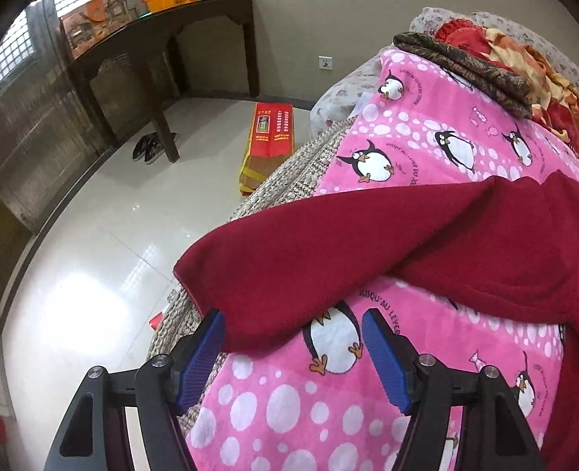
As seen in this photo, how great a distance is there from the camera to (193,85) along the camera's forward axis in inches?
63.91

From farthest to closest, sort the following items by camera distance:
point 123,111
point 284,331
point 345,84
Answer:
1. point 123,111
2. point 345,84
3. point 284,331

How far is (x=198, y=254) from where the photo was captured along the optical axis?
0.14 meters

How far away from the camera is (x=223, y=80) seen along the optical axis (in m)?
1.48

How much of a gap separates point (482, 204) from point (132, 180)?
142.3 cm

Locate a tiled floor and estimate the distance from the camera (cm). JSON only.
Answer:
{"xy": [98, 260], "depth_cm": 84.7}

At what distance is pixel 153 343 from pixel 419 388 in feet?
0.48

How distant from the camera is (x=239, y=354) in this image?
0.13m

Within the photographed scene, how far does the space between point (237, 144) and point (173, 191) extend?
1.360ft

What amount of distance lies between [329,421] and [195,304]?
0.333 feet

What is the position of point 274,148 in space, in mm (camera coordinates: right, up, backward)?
(-51, 298, -785)

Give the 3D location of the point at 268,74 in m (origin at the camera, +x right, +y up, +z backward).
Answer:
(-0.143, 1.068, -1.339)

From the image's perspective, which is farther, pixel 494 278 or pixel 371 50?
pixel 371 50

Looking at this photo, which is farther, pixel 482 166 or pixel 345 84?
pixel 345 84

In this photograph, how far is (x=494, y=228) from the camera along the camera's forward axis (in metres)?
0.15

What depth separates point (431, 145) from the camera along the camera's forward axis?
8.00 inches

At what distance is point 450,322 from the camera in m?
0.13

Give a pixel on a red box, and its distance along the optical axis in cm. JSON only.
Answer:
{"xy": [271, 138], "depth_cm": 80.6}

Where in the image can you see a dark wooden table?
(149,53)

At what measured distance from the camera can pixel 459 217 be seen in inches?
5.96
